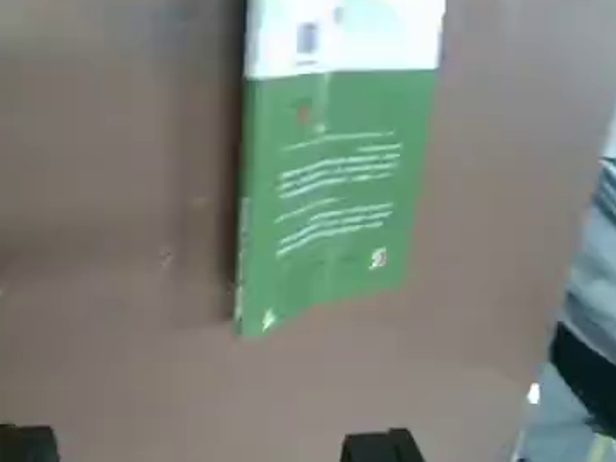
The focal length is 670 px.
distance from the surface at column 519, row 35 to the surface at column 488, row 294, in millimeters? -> Roughly 251 mm.
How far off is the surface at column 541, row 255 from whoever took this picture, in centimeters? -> About 71.6 cm.
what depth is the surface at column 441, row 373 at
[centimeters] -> It's roughly 68.1 cm from the lens.
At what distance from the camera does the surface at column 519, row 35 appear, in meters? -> Roughly 0.581 m from the viewpoint.
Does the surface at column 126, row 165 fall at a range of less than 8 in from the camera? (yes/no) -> No.
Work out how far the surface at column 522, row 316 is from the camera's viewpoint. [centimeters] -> Estimated at 73.6 cm.
